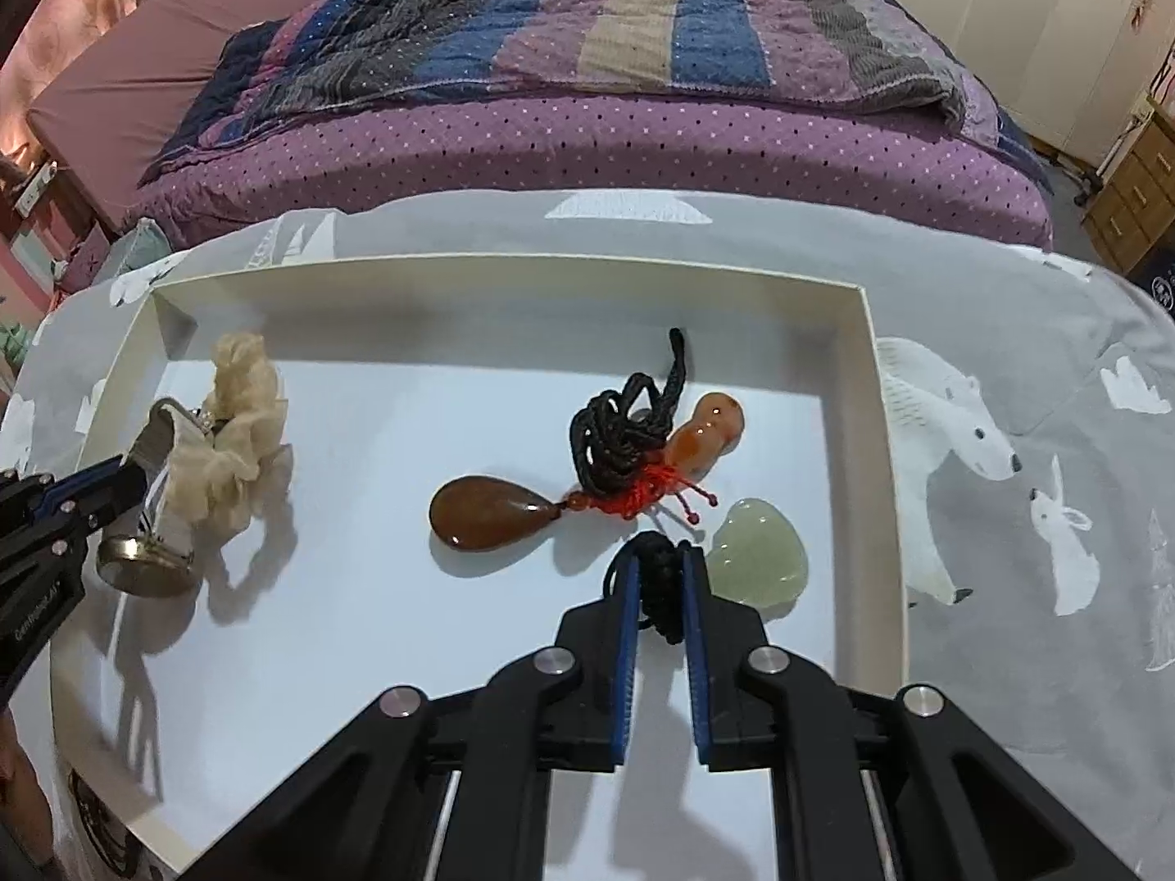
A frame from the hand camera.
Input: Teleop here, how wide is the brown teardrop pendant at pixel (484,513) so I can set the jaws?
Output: 0.022 meters
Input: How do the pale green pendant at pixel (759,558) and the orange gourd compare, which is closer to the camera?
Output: the pale green pendant
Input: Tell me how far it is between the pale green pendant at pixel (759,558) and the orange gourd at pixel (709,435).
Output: 0.043 meters
